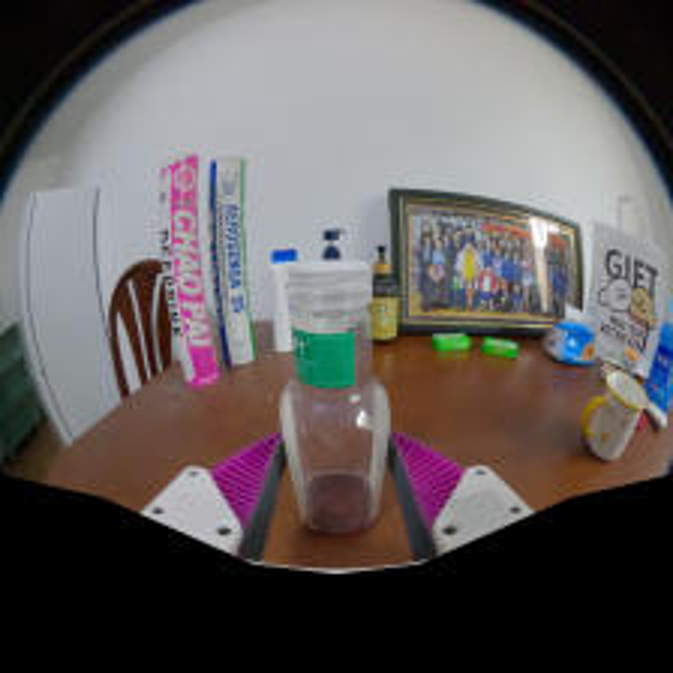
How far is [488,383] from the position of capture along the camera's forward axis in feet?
1.276

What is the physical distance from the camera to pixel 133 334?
0.720 metres

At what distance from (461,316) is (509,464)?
1.390 feet

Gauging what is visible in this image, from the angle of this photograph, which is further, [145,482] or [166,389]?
[166,389]

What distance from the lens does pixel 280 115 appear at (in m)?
0.521

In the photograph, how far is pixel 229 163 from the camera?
0.358 meters

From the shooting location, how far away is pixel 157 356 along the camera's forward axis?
75.4 centimetres

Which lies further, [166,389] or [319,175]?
[319,175]

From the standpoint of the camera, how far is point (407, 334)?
60.0 centimetres

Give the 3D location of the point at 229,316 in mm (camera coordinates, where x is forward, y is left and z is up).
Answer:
(442, 194, 32)

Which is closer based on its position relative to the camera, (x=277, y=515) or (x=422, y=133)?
(x=277, y=515)

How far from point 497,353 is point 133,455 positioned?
663 mm

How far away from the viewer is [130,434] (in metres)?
0.267

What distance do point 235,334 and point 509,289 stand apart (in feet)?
2.096

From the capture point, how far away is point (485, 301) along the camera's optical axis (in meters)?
0.571

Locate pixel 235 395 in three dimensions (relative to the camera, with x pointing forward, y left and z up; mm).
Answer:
(381, 160, -94)

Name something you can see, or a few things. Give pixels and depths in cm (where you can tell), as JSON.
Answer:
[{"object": "clear plastic bottle", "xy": [334, 446]}, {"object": "gift box", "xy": [626, 295]}, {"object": "dark bottle", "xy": [383, 295], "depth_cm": 51.8}, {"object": "blue cap", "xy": [283, 256], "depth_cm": 48.0}, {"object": "brown wooden table", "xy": [181, 422], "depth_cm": 31.0}, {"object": "chair", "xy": [136, 316], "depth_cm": 70.5}]

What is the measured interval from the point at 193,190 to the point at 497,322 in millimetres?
698
